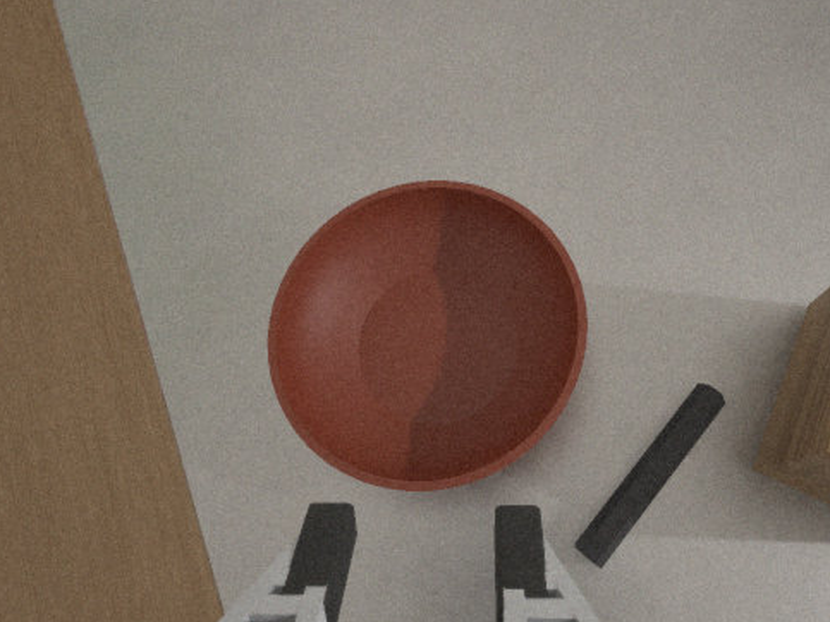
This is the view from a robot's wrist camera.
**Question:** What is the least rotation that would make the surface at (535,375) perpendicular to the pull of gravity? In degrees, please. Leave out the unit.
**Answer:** 36

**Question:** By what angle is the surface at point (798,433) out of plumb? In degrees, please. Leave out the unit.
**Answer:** 0

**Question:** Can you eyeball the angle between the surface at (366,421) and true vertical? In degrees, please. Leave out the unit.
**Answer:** 56

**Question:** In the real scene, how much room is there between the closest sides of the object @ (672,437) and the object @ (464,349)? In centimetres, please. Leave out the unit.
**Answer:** 3.0

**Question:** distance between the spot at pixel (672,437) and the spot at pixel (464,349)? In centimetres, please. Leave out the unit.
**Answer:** 7.1

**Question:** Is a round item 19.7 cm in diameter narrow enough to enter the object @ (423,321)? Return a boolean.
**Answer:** False

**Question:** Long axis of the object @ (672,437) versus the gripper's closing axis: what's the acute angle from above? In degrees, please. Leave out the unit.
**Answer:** 50

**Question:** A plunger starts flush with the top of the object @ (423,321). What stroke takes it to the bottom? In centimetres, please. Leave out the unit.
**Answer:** 2.4

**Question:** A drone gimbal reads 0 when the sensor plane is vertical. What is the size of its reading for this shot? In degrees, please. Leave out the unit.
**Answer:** 68

